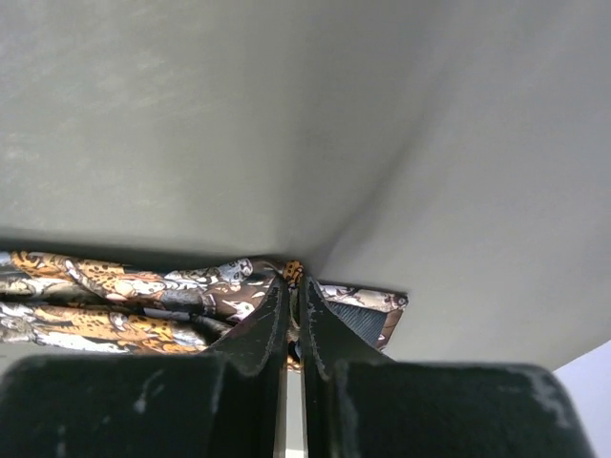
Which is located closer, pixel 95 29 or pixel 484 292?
pixel 95 29

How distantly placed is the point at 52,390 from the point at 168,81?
82 mm

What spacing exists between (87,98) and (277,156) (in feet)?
0.171

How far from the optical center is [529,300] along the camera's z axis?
163mm

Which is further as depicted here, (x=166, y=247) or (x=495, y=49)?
(x=166, y=247)

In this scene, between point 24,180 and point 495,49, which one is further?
point 24,180

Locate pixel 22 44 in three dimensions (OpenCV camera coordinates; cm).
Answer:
(-6.7, -4.4, 8.8)

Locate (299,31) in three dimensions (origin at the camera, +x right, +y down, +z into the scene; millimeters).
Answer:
(-1, -46, 85)

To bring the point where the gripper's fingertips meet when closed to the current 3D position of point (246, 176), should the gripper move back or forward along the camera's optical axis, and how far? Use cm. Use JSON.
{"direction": "back", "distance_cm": 3.4}

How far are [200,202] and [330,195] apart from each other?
43 mm

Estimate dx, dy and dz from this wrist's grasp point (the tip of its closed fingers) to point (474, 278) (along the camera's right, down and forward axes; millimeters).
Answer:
(73, -1, 2)

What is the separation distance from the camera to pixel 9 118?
101mm

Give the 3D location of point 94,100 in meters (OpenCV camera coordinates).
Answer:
(-0.056, -0.035, 0.098)

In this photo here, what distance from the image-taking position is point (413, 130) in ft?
0.340

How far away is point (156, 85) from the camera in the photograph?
0.310 ft

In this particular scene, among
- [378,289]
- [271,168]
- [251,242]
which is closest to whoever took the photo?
[271,168]

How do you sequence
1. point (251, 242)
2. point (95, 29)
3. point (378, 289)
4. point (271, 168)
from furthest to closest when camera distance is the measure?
1. point (378, 289)
2. point (251, 242)
3. point (271, 168)
4. point (95, 29)

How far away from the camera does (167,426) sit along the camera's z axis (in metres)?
0.030

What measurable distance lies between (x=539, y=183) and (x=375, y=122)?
2.30 inches

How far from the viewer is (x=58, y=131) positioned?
10.4 cm

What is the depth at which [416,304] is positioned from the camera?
0.166 metres

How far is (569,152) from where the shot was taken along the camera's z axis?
0.108 metres

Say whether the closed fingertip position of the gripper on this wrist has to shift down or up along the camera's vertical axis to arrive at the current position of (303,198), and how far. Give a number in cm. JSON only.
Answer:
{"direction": "up", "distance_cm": 3.1}

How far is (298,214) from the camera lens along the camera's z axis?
12.6cm

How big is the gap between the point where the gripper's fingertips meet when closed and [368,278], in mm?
29

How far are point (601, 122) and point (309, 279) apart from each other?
99 millimetres

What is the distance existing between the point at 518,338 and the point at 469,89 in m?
0.145
